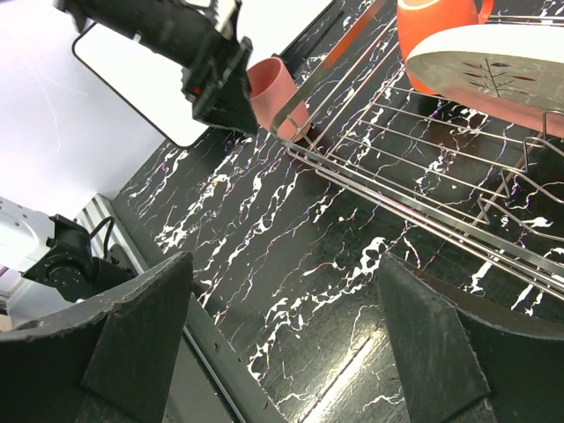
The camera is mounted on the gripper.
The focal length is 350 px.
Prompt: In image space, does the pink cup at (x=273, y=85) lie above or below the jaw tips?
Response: The pink cup at (x=273, y=85) appears above the jaw tips in the shot.

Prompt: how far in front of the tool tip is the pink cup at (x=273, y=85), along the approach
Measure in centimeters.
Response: Close to 31.1 centimeters.

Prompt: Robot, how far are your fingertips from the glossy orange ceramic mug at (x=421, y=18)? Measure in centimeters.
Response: Distance is 31.0 centimeters.

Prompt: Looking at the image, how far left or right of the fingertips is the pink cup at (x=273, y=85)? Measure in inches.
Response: About 0.5 inches left.

